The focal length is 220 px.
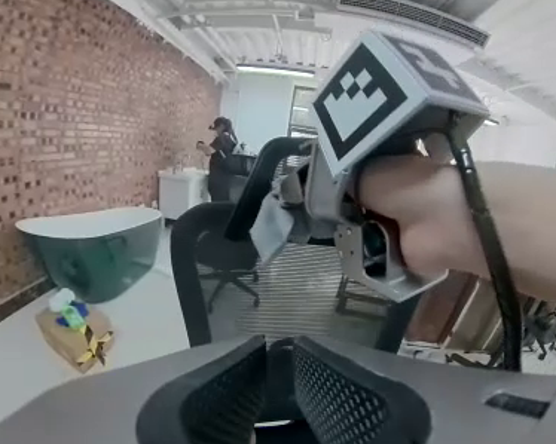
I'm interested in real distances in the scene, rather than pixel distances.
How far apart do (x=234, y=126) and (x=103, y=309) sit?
3374mm

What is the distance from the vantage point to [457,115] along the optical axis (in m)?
0.085

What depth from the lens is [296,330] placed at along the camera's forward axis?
0.380 meters

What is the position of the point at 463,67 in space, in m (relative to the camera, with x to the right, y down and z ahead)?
(2.076, -1.734, 1.770)

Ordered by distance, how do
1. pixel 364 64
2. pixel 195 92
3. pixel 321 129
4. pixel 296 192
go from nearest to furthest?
pixel 364 64, pixel 321 129, pixel 296 192, pixel 195 92

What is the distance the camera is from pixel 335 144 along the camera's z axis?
0.387 feet

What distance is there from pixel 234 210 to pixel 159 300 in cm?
159.7

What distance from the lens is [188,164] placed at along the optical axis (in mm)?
3075

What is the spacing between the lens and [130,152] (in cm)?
196.1

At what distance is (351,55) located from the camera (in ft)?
0.335

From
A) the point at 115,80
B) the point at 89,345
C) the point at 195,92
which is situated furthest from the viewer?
the point at 195,92

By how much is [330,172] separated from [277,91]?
160.33 inches

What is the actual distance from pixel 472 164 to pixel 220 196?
2572 millimetres

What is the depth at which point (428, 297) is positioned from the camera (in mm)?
1105

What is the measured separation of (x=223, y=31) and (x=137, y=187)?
221.1cm

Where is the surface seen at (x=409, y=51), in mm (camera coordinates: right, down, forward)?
(68, -89, 89)

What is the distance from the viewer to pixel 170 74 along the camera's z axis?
221.8 cm

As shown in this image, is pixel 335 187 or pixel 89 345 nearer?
pixel 335 187

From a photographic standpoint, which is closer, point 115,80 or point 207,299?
point 207,299

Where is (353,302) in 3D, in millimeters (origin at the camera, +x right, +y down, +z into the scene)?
(136, 146, 383)

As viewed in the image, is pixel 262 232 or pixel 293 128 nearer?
pixel 262 232

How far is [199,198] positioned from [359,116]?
109.63 inches

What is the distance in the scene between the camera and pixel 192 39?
90.67 inches
